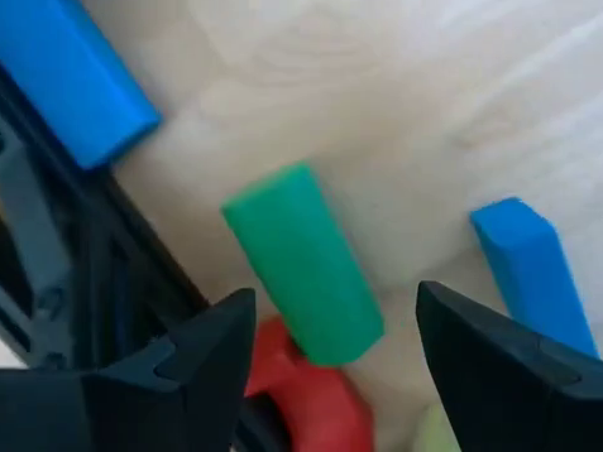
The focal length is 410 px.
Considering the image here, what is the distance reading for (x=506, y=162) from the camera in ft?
0.458

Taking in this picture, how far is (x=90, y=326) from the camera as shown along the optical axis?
122mm

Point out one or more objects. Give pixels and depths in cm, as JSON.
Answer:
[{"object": "red block", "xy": [305, 390], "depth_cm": 15.8}, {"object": "green block", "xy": [302, 265], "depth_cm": 13.0}]

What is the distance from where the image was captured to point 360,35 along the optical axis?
0.425ft

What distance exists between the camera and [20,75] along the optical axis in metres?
0.126

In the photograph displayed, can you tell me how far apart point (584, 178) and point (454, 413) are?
0.324 feet

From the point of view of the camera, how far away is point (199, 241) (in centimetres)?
16.2

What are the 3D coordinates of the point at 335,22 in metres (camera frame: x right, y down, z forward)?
(0.010, -0.064, 0.129)

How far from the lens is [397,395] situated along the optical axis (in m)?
0.181

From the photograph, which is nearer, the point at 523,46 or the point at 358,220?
the point at 523,46

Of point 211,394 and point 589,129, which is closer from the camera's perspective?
point 211,394

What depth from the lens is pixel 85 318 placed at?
0.122 metres

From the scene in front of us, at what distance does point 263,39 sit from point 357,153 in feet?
0.159

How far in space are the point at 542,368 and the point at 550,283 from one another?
0.069 meters

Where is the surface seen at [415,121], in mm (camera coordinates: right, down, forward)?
(37, -35, 137)

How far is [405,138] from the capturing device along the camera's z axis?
0.140m

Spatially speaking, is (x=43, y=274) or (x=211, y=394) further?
(x=43, y=274)

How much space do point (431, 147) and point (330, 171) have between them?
0.115ft
